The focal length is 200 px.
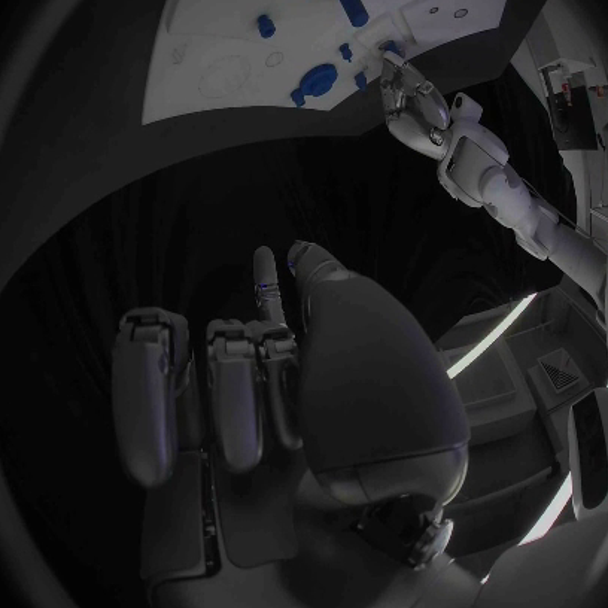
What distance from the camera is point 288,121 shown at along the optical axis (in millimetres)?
373

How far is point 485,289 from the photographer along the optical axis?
1.046 m

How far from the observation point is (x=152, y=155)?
224 mm

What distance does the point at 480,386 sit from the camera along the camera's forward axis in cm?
165.1

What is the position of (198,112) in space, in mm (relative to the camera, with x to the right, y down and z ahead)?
(-146, -207, 204)

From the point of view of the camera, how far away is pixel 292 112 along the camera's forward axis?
0.339 metres

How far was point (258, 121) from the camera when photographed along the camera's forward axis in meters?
0.317

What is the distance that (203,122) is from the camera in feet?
0.761

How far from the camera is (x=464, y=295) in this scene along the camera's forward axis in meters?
1.088

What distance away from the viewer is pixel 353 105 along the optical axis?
413 mm
